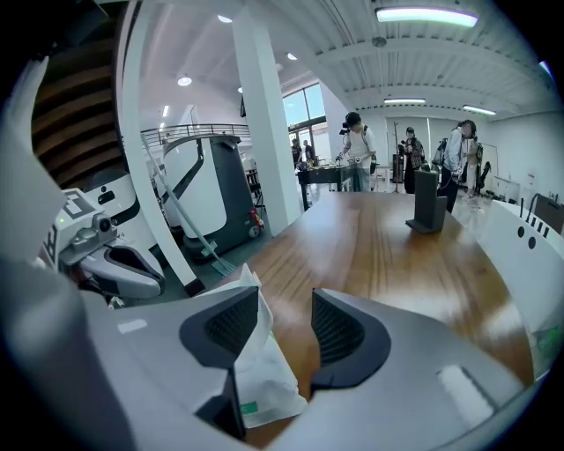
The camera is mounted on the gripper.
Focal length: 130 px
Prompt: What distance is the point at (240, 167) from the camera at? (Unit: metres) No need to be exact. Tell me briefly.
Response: The point at (240, 167) has a depth from the camera of 1.14 metres.

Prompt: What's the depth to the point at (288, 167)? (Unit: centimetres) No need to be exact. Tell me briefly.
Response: Relative to the camera, the point at (288, 167) sits at a depth of 101 centimetres.

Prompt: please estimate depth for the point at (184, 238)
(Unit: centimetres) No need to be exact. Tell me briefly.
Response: The point at (184, 238) appears at a camera distance of 109 centimetres.

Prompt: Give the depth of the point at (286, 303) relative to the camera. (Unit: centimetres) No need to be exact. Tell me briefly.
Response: The point at (286, 303) has a depth from the camera of 19 centimetres.

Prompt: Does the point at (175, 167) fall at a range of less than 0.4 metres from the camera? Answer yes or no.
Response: No

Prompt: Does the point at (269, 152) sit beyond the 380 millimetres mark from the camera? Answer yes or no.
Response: Yes

